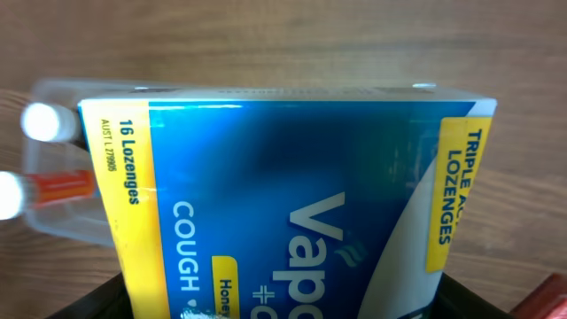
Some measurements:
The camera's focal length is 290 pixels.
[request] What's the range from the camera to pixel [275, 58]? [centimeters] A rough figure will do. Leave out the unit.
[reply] 30
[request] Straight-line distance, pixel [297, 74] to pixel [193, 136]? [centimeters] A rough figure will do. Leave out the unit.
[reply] 26
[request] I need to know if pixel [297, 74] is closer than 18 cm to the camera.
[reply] No.
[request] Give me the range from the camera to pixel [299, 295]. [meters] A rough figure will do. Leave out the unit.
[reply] 0.07
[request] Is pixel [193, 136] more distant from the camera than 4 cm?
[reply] Yes.
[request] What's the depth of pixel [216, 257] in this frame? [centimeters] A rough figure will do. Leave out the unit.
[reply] 6
